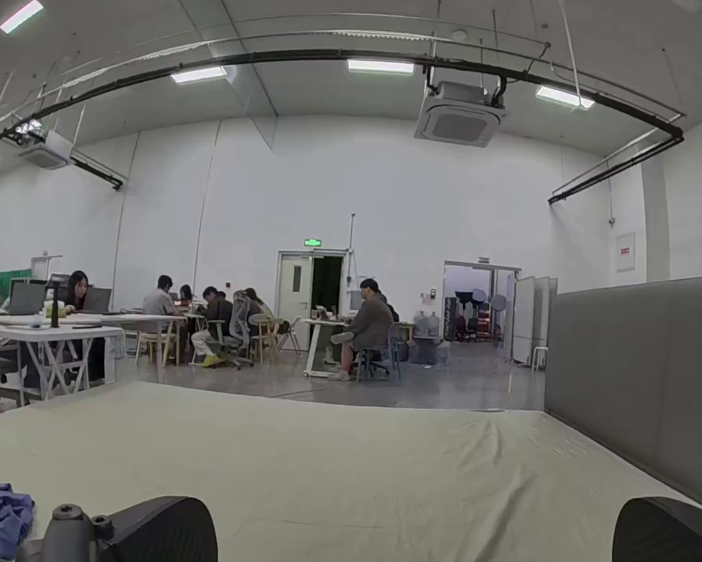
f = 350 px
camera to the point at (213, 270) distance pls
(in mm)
7497 mm
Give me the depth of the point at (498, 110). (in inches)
142.7 in
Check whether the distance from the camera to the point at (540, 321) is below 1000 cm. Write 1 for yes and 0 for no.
1
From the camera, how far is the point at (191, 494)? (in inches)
22.8 in
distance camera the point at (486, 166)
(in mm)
7347 mm
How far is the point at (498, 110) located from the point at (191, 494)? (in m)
4.385 m
